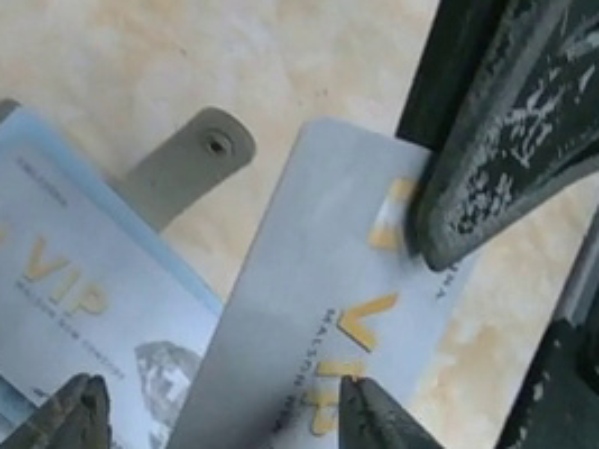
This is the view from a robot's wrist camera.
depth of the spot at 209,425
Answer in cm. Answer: 14 centimetres, roughly.
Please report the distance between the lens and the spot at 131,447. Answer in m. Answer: 0.26 metres from the camera.
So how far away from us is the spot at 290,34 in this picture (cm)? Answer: 40 centimetres, roughly.
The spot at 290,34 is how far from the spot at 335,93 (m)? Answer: I get 0.03 metres.
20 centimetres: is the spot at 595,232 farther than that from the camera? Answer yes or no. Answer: Yes
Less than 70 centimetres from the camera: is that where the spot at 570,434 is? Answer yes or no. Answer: Yes
